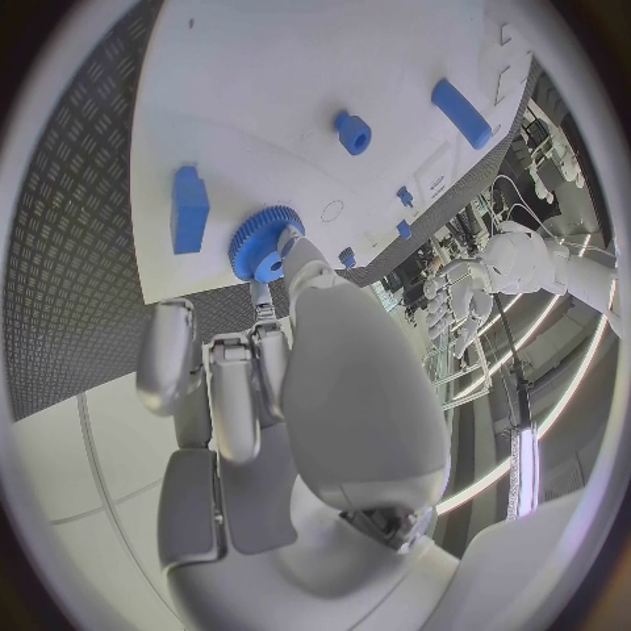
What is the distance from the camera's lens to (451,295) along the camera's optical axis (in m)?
0.246

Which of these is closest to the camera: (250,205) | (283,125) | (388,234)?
(283,125)

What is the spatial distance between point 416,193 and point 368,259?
0.158 metres

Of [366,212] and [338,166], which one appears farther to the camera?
[366,212]

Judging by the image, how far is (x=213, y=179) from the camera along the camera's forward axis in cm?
6.8

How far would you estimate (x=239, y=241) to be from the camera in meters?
0.104

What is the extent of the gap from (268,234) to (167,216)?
62 millimetres

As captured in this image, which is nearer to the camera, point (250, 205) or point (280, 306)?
point (250, 205)

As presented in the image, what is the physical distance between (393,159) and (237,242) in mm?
136

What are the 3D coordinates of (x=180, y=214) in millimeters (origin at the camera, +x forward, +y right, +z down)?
(50, -46, -29)

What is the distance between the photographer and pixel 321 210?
138 millimetres

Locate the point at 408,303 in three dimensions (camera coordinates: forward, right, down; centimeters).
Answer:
(178.1, 108.0, -10.9)

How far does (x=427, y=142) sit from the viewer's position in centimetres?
11.2

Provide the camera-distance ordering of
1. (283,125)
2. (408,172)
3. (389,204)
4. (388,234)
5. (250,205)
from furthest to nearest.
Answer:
(388,234) → (389,204) → (408,172) → (250,205) → (283,125)

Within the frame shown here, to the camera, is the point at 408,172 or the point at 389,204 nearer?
the point at 408,172

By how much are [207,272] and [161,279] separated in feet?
0.116

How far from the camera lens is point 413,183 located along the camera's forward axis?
0.542 ft

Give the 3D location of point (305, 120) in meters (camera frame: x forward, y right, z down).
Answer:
(0.066, -0.002, -0.075)

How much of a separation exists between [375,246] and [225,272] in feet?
0.830

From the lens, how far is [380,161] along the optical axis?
0.375 feet

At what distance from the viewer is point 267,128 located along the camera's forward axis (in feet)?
0.201

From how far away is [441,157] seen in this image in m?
0.137

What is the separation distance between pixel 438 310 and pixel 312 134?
285mm
